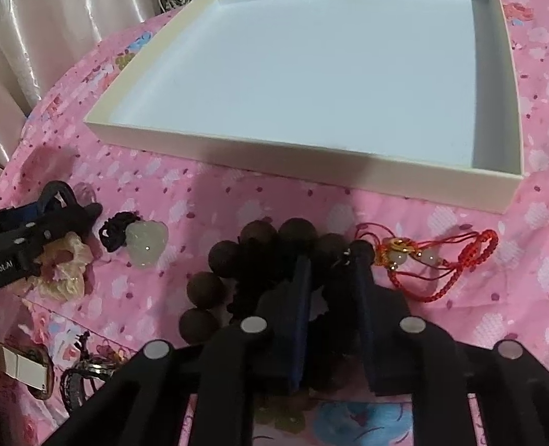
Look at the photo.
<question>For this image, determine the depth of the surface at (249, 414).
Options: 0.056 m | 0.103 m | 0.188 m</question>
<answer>0.056 m</answer>
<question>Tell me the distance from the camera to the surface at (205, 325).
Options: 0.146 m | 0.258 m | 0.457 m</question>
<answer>0.146 m</answer>
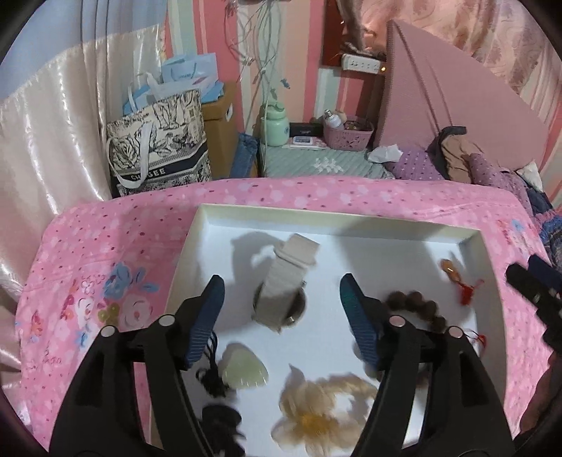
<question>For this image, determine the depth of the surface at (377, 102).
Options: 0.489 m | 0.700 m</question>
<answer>0.700 m</answer>
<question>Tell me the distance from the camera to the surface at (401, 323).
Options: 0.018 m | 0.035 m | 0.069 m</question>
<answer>0.069 m</answer>
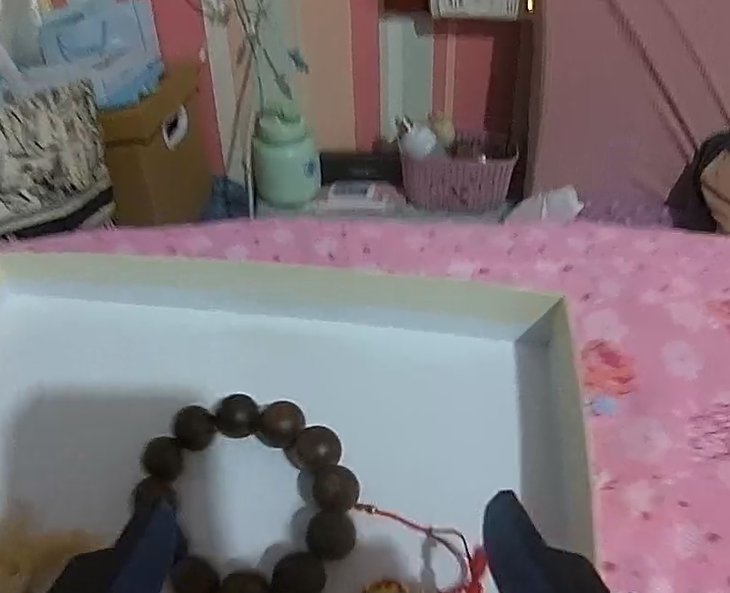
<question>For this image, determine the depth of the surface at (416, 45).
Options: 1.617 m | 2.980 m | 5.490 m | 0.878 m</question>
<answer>0.878 m</answer>
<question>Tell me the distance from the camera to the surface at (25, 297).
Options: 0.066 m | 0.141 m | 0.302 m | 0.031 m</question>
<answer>0.302 m</answer>
